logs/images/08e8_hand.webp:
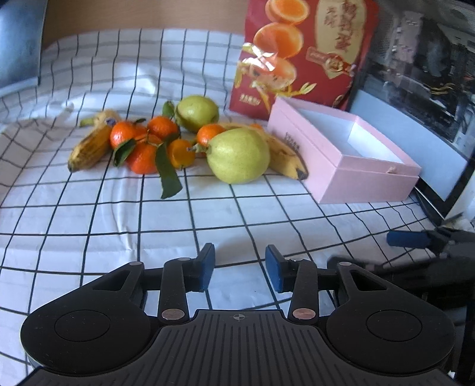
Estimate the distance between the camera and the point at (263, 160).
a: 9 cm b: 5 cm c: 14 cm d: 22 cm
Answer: d
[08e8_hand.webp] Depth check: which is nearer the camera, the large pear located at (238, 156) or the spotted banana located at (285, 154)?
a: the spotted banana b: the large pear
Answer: b
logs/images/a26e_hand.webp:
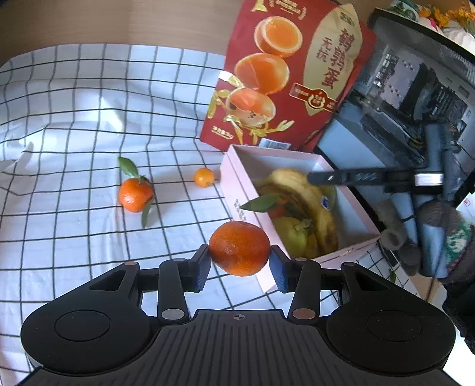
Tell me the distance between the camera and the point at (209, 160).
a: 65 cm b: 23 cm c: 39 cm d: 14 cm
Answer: c
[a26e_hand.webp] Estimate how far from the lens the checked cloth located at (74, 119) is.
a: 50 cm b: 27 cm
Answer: b
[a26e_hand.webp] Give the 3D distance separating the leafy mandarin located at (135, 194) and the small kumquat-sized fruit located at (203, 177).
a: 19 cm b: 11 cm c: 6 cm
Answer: b
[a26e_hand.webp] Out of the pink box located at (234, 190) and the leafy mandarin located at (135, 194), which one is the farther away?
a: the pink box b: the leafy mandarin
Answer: a
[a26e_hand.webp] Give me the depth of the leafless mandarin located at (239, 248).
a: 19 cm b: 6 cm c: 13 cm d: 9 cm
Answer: c
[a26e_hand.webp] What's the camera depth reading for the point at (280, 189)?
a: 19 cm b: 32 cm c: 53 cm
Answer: b
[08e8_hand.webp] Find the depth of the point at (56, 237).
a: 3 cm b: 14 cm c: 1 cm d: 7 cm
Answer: b
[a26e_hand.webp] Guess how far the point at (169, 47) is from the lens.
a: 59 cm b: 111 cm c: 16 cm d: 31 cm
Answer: d
